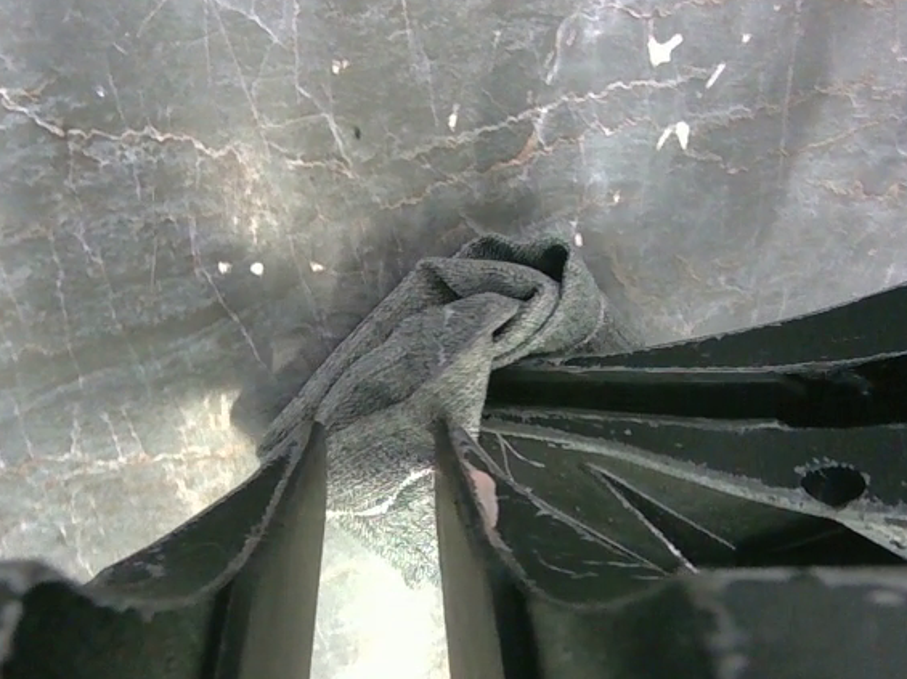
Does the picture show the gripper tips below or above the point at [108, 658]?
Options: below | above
above

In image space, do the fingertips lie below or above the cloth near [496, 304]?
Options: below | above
below

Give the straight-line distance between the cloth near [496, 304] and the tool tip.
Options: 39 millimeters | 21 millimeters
39 millimeters

